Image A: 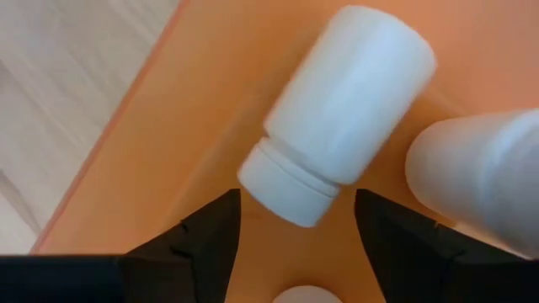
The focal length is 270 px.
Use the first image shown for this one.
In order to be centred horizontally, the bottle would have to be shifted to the left.
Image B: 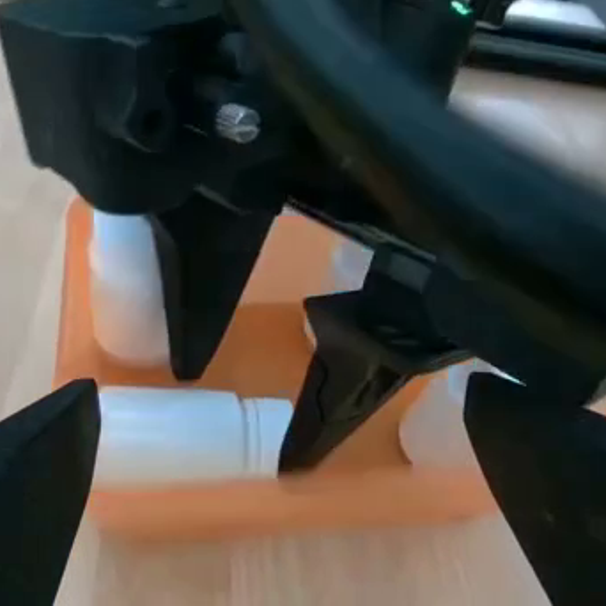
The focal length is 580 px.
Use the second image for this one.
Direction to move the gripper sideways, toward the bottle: left.
